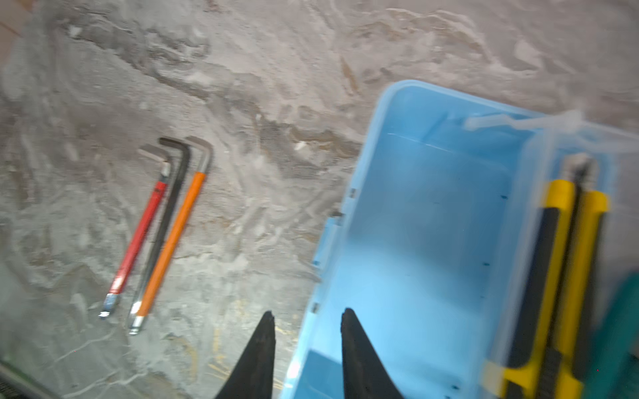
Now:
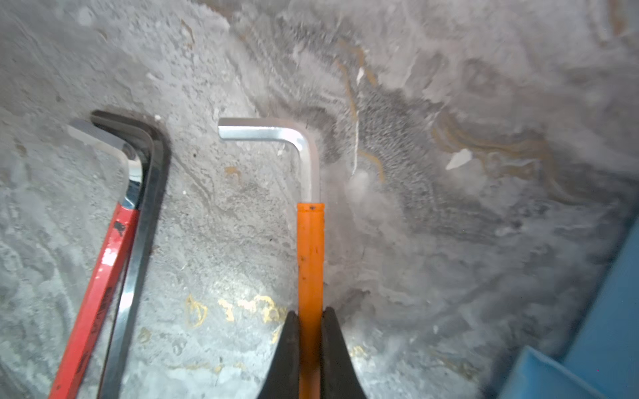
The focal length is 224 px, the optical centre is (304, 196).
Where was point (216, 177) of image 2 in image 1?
[199, 165]
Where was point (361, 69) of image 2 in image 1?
[259, 114]
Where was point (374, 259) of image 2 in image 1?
[268, 192]
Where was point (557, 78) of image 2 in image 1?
[334, 109]
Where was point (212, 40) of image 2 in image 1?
[198, 109]
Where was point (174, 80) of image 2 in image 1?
[181, 127]
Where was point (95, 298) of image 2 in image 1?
[143, 224]
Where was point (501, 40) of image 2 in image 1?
[312, 97]
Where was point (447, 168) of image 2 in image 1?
[296, 149]
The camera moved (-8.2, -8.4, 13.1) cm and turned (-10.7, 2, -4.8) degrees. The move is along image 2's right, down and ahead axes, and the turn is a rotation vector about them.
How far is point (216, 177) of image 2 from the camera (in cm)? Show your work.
Match in image 1: (199, 165)
Lens distortion: small
Without the rotation = (199, 165) rotated by (10.7, -2, 4.8) degrees = (189, 110)
Disparity in y = 110 - 177 = -67 px
Pixels from centre = 110 - 196 = -86 px
Depth = (focal length * move down - pixels from centre * move ahead) / disparity = (224 * (-8.4) - (-86) * 13.1) / (-67) = (-1881.6 - (-1126.6)) / (-67) = -755 / (-67) = 11.3 cm
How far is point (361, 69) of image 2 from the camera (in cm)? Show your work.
Match in image 1: (259, 114)
Lens distortion: small, but non-square pixels can throw off triangulation
Depth ≈ 11.3 cm
